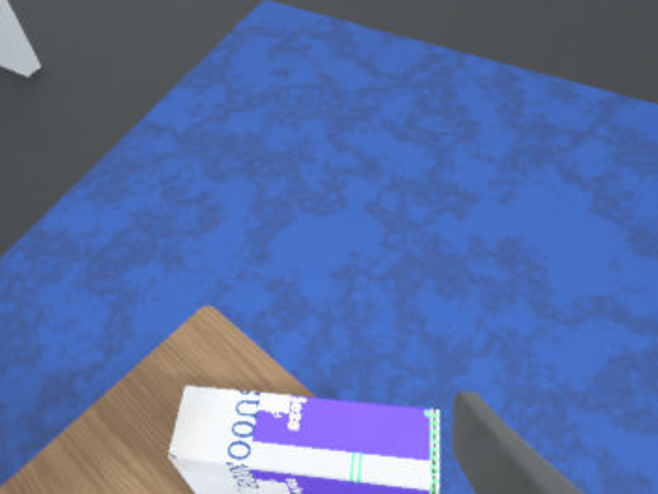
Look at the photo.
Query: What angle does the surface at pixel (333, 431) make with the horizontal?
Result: Approx. 0 deg
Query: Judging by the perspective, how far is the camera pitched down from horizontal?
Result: Approx. 54 deg
